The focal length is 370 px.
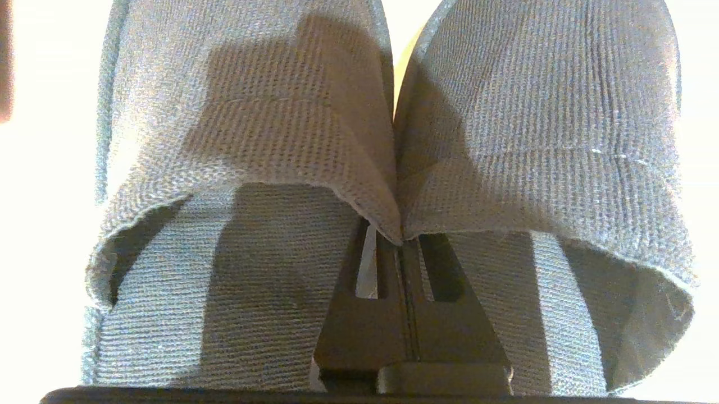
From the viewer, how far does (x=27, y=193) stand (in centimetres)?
30.3

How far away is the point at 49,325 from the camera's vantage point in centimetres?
31.3

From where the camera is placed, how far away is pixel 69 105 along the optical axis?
0.943ft

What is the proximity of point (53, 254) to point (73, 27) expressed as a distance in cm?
18.5

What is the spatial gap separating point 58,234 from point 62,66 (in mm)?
137

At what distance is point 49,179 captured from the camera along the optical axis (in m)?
0.299

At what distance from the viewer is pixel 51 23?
10.95 inches

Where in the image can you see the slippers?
(241, 111)

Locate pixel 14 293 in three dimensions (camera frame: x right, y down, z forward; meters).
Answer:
(-0.303, 0.080, 0.314)

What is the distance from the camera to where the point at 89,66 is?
0.281 m

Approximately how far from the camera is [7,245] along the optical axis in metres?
0.310

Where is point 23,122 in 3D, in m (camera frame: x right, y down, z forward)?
(-0.275, -0.065, 0.292)

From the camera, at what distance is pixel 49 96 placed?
0.942 ft
